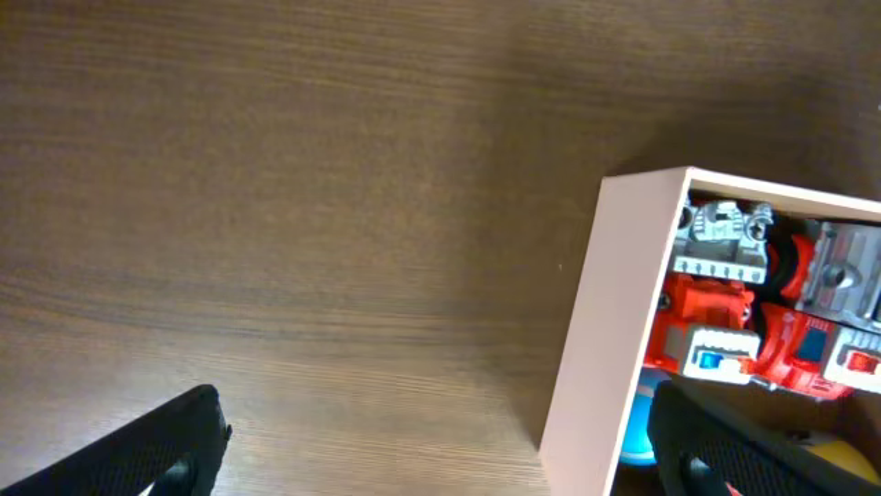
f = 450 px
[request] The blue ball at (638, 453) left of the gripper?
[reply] no
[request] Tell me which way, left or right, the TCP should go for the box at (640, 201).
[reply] right
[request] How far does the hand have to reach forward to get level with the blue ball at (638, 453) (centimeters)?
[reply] about 10.0 cm
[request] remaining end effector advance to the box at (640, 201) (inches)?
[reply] about 5.3 in
